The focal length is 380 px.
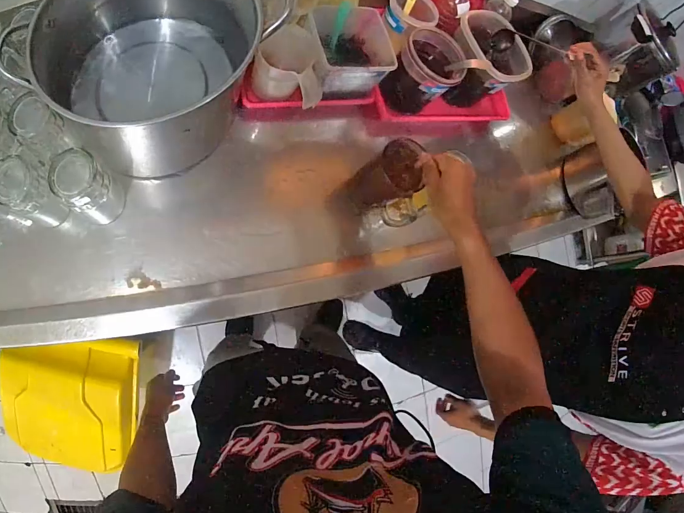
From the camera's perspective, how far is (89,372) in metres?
0.717

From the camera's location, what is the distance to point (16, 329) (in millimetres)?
458

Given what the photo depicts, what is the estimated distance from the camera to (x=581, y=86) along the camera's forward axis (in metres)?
0.543

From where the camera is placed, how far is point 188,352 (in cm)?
131.7

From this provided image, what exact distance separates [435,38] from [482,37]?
107mm

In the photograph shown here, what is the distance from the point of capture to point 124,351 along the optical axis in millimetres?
794

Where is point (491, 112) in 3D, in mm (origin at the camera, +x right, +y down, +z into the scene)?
(372, -337, 824)

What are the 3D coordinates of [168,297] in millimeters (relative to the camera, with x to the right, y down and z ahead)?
(-371, 94, 757)

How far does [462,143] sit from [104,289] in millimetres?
795

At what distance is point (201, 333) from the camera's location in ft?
4.372

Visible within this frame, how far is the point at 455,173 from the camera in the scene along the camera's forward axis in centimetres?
50.3

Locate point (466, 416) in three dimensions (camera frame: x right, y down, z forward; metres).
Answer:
(0.301, 0.379, 0.808)

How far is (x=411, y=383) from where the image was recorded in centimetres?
157.2

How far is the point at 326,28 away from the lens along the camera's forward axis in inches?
24.25
